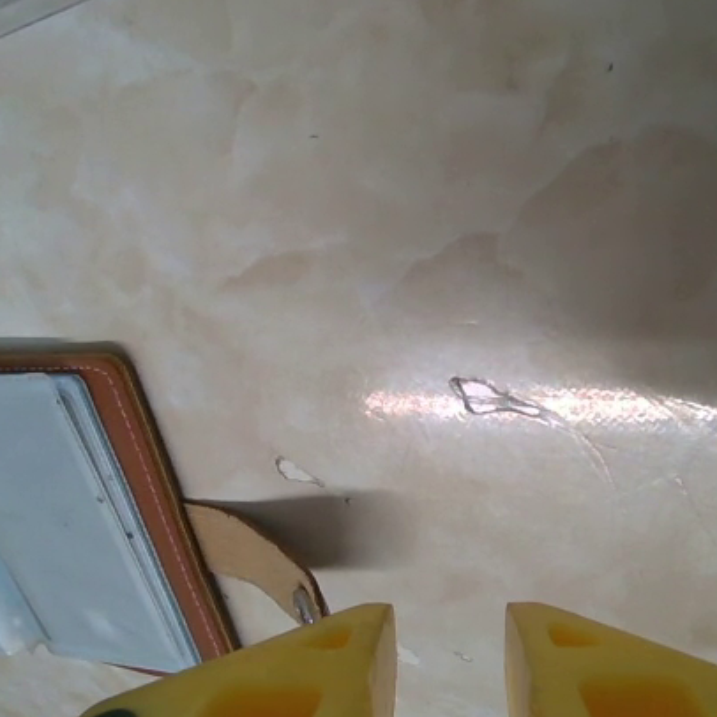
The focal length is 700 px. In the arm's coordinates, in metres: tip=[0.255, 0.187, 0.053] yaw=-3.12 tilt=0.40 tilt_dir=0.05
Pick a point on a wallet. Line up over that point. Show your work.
Wallet: pixel (41, 525)
Spot straight below the gripper: (543, 463)
Offset right in the image ≈ -0.129 m
Offset up in the image ≈ -0.043 m
Image right, in the arm's axes = (cos(yaw), sin(yaw)) = (cos(-3.12), sin(-3.12)) = (-1.000, -0.022)
Image up, in the arm's axes = (-sin(yaw), cos(yaw)) = (0.022, -1.000)
Move = offset right × image right + offset up × image up = -0.129 × (-1.000, -0.022) + (-0.043) × (0.022, -1.000) = (0.128, 0.046) m
Target = tip + move = (0.255, 0.187) + (0.128, 0.046) = (0.383, 0.233) m
Length of the move = √(0.128² + 0.046²) = 0.136 m
Lined up to begin with (within 0.02 m)? 0.136 ≥ 0.02, so no
